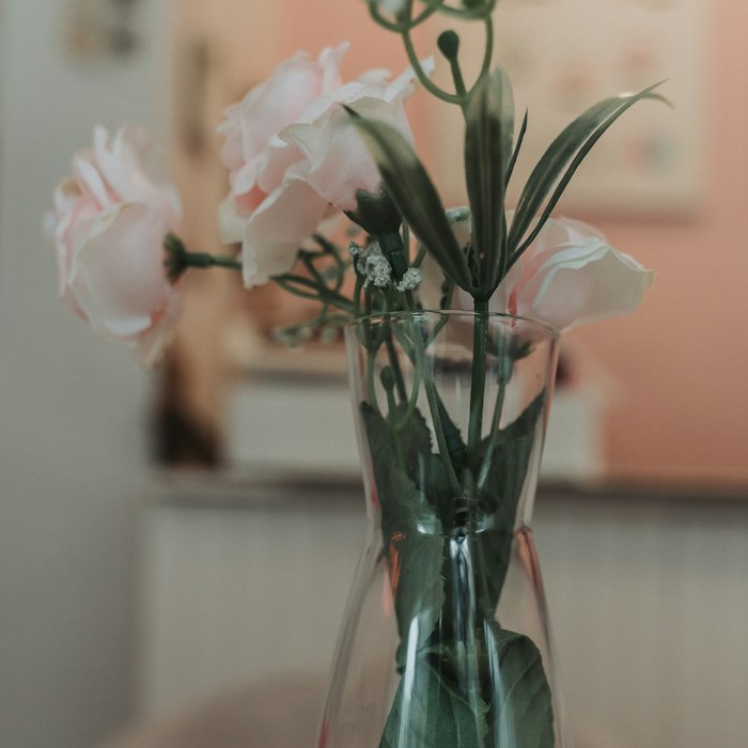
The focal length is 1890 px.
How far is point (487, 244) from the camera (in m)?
0.425
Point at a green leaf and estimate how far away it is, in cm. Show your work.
Position in the image: (405, 527)
Opposite edges: (367, 402), (421, 645)
Size in pixels = √((421 - 367)² + (645 - 402)²) = 249 px
Actual size ≈ 5.8 cm
Depth = focal length × actual size / size in pixels = 1890 × 5.8 / 249 = 44.0 cm
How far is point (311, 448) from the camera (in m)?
1.579
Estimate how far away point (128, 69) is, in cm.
162.7
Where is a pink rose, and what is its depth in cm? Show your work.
Position in the image: (301, 153)
Opposite edges: (244, 275), (347, 46)
Size in pixels = √((347 - 244)² + (275 - 46)²) = 251 px
Actual size ≈ 5.9 cm
Depth = focal length × actual size / size in pixels = 1890 × 5.9 / 251 = 44.4 cm
